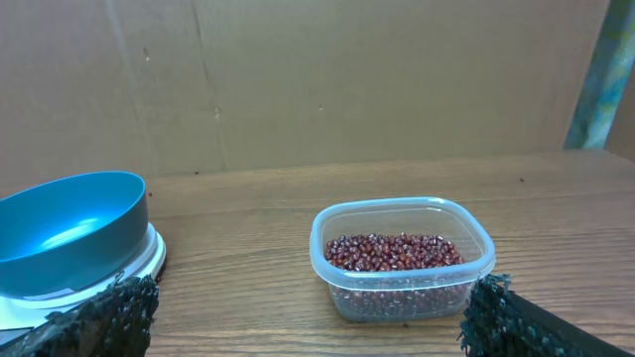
[INFO] the blue bowl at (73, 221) side relative to gripper (left/right): left
[INFO] tip-to-white scale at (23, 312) offset (inches): 11.0 to the left, then 6.9 down, then 5.9 forward
[INFO] remaining stroke from the gripper tips to the blue bowl (inches): 10.3
